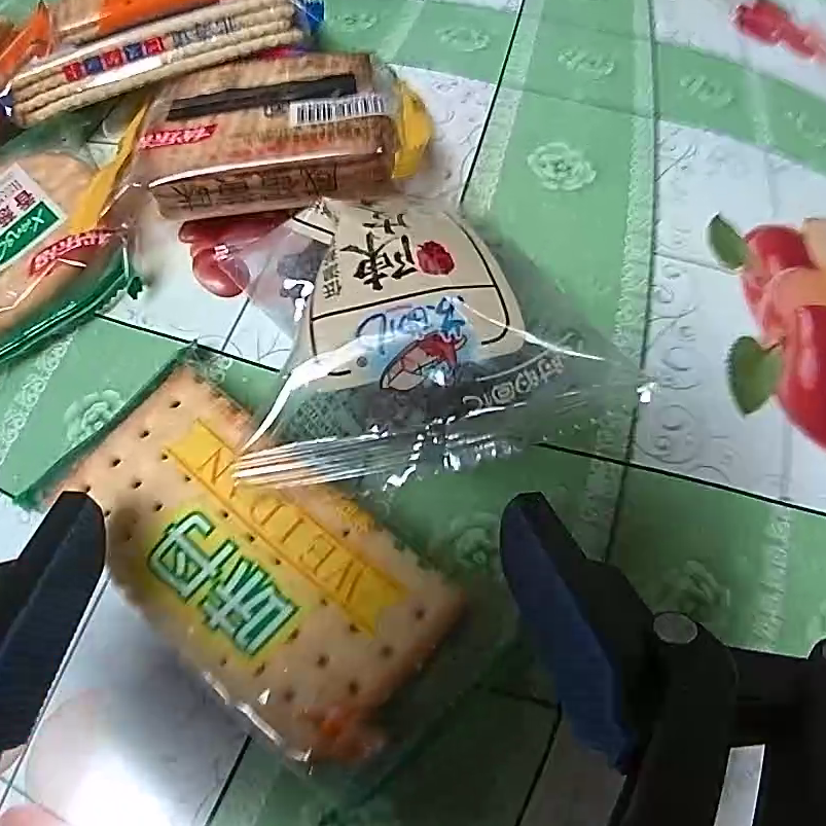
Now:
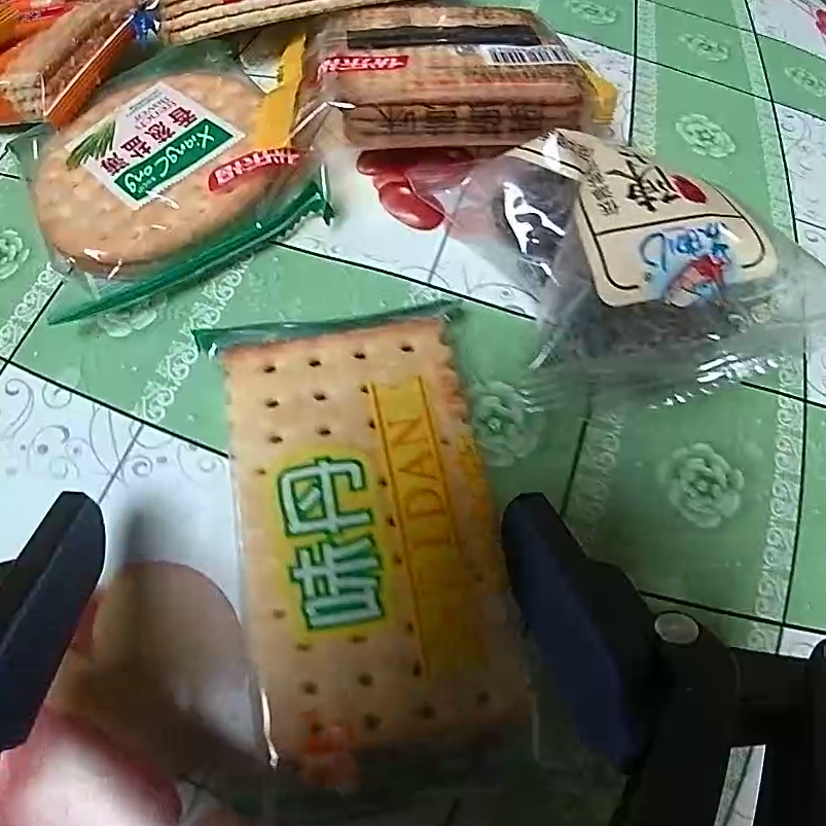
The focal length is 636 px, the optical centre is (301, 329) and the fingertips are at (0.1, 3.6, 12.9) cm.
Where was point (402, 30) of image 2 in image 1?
[226, 93]
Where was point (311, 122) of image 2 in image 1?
[117, 203]
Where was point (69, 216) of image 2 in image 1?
out of view
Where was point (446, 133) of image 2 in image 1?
[243, 201]
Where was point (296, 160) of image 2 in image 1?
[108, 240]
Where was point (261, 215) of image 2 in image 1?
[79, 293]
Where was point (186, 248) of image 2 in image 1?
[10, 328]
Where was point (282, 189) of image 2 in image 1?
[103, 266]
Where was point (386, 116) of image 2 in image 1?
[181, 192]
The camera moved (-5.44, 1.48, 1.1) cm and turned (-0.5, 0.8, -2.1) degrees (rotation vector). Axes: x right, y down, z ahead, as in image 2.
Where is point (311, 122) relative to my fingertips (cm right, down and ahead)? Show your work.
Same point in image 1: (117, 203)
Lens distortion: small
With the camera's turn undone = (117, 203) rotated by (0.5, -0.8, 2.1) degrees = (112, 190)
Parallax in x = 112 - 311 = -199 px
Pixels from centre = 112 - 301 = -189 px
Depth = (focal length * move right - pixels from centre * move ahead) / parallax = (636 * (-5.44) - (-189) * 1.1) / (-199) = (-3459.84 - (-207.9)) / (-199) = -3251.94 / (-199) = 16.3 cm
Right of the camera ~ 0.3 cm
Down from the camera ~ -5.5 cm
Offset = (right, down, depth) - fingertips = (0.3, -5.5, 16.3) - (0.1, 3.6, 12.9) = (0.2, -9.1, 3.4) cm
Between the fingers? no
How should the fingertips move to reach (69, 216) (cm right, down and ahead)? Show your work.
Same point in image 1: out of view, so can't triangulate
Depth ~ 15.9 cm
Right of the camera ~ -6.2 cm
Down from the camera ~ -3.0 cm
Offset = (right, down, depth) - fingertips = (-6.2, -3.0, 15.9) - (0.1, 3.6, 12.9) = (-6.3, -6.6, 3.0) cm
Between the fingers? no
